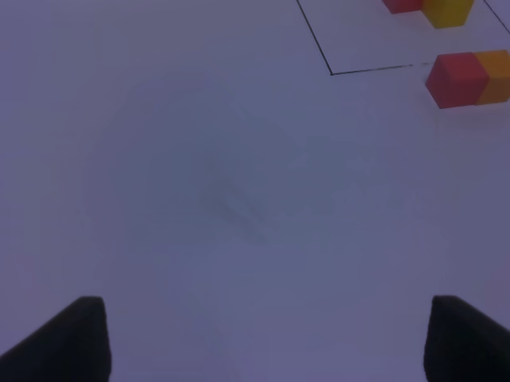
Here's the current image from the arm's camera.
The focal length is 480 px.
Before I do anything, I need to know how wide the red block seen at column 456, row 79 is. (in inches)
Roughly 2 in

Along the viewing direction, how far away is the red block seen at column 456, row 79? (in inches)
Roughly 17 in

